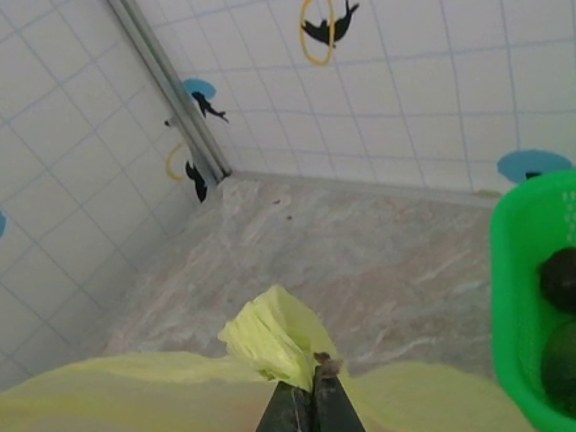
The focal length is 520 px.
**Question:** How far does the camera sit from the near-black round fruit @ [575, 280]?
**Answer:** The near-black round fruit @ [575, 280] sits about 446 millimeters away.

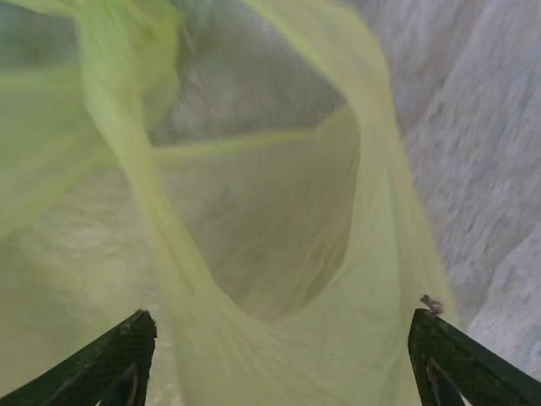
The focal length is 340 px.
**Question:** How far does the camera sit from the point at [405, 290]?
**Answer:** The point at [405, 290] sits about 130 millimeters away.

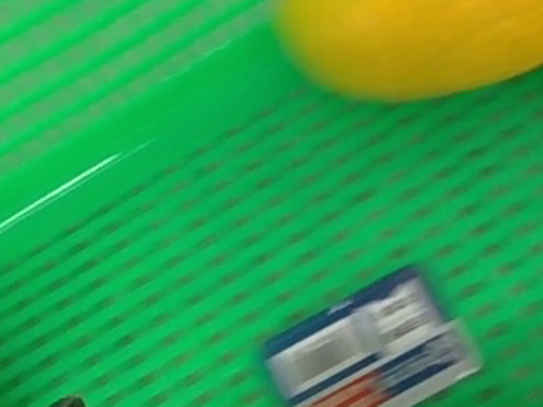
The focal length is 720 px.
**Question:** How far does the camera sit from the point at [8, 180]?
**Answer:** The point at [8, 180] sits about 215 millimeters away.

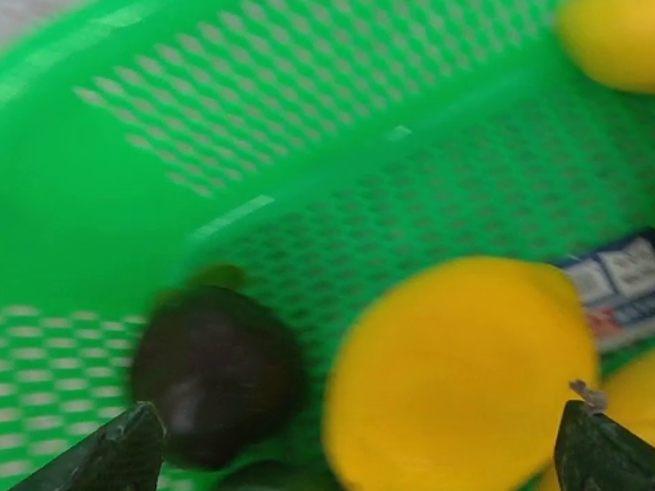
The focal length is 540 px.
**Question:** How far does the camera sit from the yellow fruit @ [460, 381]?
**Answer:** The yellow fruit @ [460, 381] sits about 141 millimeters away.

